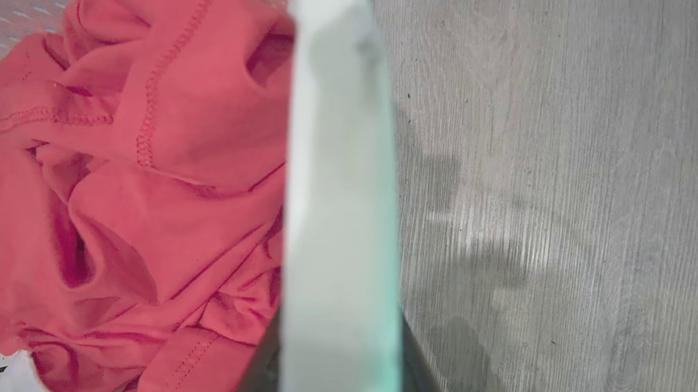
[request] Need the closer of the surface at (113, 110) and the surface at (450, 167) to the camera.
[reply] Looks like the surface at (113, 110).
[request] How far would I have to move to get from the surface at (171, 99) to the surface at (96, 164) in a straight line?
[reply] Roughly 2.3 inches in a straight line.
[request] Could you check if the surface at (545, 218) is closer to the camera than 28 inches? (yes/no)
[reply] yes
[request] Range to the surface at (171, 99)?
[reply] Close to 4.2 inches.
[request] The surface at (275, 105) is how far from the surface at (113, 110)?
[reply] Best guess: 2.6 inches.
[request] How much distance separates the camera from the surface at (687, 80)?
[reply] Roughly 13.3 inches.
